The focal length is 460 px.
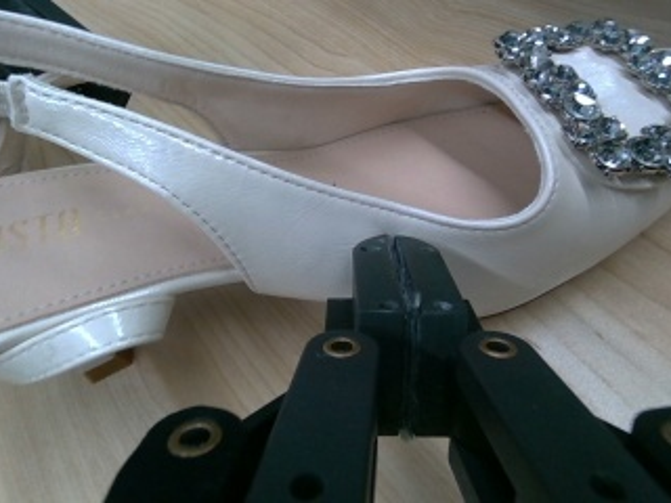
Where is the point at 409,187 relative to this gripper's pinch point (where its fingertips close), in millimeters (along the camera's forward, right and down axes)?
(30, 10, -26)

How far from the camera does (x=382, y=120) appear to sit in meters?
0.153

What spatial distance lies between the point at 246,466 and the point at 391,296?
0.034 meters

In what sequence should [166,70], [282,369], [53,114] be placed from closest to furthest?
[53,114]
[166,70]
[282,369]

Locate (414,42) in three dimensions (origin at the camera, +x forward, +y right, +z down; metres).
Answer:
(0.195, 0.034, -0.090)

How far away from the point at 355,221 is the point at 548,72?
66 mm

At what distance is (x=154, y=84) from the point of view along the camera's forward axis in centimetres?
10.9

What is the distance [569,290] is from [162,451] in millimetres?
112

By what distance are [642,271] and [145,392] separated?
0.500ft

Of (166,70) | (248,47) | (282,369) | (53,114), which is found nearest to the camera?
(53,114)

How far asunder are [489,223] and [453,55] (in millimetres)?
122

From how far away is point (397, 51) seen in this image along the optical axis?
0.196m

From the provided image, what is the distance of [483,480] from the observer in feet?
0.217

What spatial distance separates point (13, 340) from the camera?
0.093 meters

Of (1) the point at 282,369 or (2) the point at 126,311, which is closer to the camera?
(2) the point at 126,311

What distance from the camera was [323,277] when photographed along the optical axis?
0.097 metres

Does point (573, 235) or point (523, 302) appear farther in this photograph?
point (523, 302)

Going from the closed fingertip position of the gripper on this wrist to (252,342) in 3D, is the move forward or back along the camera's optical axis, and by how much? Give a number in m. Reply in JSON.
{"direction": "forward", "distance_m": 0.033}

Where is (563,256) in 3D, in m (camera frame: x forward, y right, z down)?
(0.097, 0.050, 0.001)

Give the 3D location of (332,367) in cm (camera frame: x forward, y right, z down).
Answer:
(6.5, 0.0, 1.7)

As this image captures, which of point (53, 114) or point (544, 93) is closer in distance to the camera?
point (53, 114)

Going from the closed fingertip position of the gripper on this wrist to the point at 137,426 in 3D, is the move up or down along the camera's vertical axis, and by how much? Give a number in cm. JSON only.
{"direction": "down", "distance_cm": 4.8}

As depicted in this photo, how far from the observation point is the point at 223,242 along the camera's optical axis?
0.091 m

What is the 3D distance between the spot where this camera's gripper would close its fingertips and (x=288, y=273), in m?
0.029

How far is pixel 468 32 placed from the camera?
0.189 metres

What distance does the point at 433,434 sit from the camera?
0.080 metres

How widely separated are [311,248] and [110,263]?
0.047m
